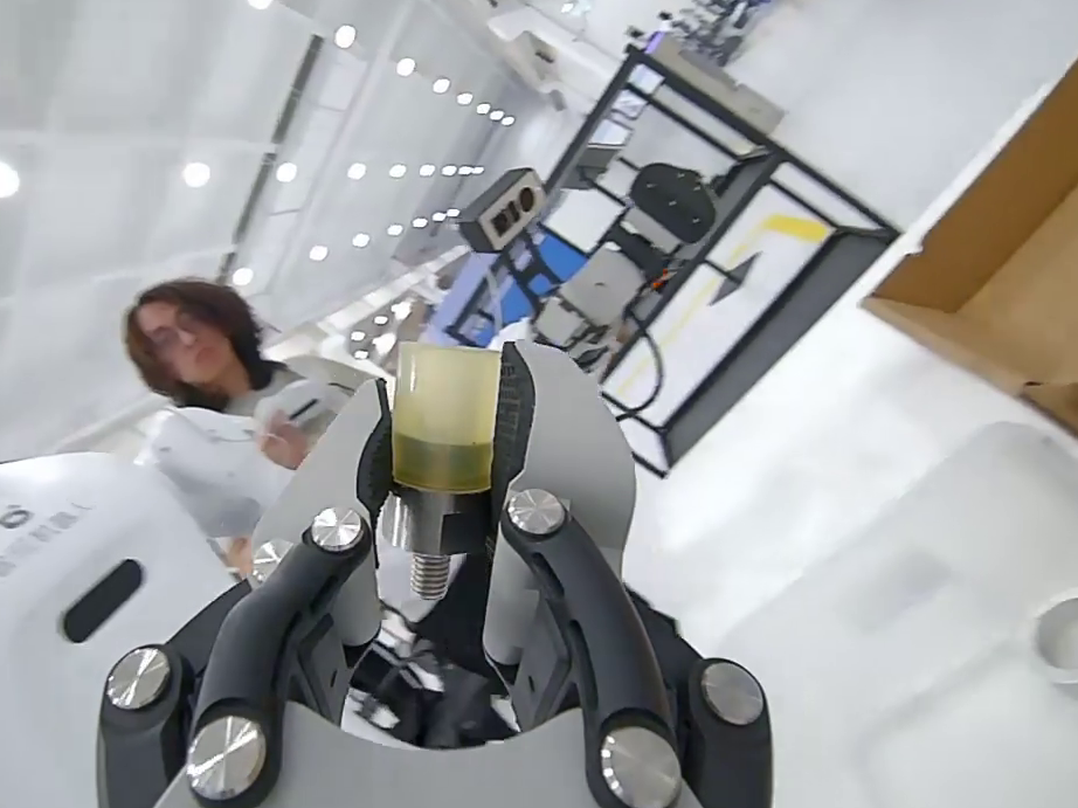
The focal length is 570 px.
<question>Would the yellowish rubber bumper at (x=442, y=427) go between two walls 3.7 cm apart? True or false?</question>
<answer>true</answer>
